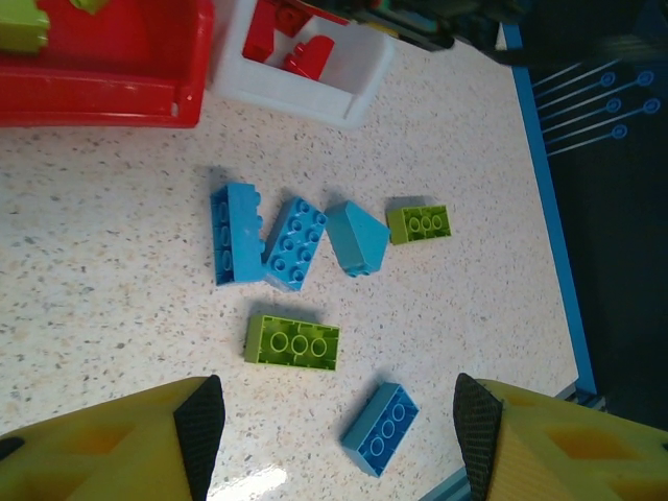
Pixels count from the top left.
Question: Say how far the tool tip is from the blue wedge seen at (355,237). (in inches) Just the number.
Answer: 9

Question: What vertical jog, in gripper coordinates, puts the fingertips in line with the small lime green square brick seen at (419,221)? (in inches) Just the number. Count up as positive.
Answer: -3

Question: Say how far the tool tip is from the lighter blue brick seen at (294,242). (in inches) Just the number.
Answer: 8

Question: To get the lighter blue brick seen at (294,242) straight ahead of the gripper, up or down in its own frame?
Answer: down

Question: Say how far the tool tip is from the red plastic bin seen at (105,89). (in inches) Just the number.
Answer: 8

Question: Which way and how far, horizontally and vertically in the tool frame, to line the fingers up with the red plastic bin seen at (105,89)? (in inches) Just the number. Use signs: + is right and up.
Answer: -5, 2

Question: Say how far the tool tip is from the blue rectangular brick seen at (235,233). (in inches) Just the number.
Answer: 7

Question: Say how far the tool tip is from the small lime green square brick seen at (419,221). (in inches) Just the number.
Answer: 12

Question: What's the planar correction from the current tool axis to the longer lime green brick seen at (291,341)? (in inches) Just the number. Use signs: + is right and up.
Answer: -1, -4

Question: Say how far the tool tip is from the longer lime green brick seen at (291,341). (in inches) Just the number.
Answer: 7

